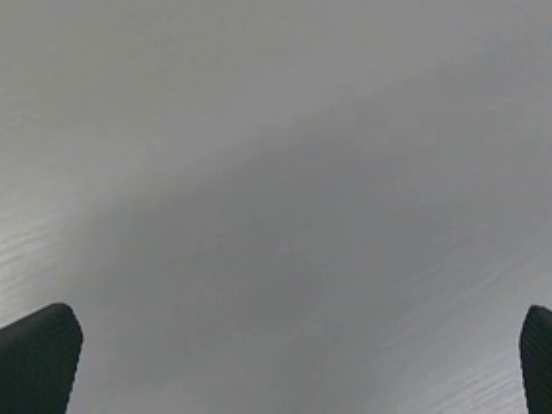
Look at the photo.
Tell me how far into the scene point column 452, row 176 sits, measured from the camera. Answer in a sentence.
The distance between the lens and point column 452, row 176 is 40.8 cm.

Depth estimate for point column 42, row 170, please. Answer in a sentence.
In camera coordinates, point column 42, row 170 has a depth of 36.1 cm.

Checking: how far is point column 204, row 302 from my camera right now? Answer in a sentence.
The image puts point column 204, row 302 at a depth of 37.4 cm.

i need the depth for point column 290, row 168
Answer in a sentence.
Point column 290, row 168 sits 38.8 cm from the camera.

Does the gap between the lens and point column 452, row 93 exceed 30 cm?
yep

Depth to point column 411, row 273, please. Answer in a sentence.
Point column 411, row 273 sits 39.9 cm from the camera.

